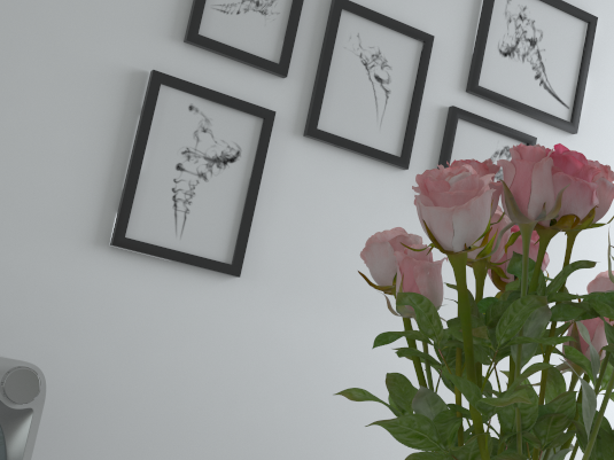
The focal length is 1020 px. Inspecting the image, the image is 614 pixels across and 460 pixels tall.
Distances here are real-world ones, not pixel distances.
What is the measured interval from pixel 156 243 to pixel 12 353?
29 cm

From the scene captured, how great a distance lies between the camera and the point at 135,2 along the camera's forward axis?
1762 millimetres

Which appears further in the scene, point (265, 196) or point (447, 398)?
point (447, 398)

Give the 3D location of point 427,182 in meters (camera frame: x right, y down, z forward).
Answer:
(0.08, -0.03, 0.66)

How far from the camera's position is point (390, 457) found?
1.93m

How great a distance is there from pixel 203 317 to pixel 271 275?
0.15 m

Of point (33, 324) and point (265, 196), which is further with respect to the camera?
point (265, 196)

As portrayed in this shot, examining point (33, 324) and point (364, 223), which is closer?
point (33, 324)

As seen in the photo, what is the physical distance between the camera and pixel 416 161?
6.54 ft

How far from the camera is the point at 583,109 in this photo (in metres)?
2.19

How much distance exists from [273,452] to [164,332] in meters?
0.30

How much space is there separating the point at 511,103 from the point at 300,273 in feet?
1.95

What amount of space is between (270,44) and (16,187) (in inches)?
20.4

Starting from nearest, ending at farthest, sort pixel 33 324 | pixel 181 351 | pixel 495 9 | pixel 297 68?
pixel 33 324 < pixel 181 351 < pixel 297 68 < pixel 495 9

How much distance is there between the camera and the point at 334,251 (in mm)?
1901

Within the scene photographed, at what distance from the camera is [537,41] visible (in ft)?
7.00

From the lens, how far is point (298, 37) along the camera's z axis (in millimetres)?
1895

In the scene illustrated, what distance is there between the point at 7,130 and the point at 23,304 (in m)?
0.28

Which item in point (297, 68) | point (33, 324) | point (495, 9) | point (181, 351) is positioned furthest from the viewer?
point (495, 9)

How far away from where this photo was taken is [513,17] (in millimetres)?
2107

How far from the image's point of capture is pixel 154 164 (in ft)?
5.73

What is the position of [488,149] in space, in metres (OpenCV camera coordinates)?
(0.37, -0.16, 2.06)

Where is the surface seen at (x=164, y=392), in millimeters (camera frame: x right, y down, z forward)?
(-241, 277, 1741)
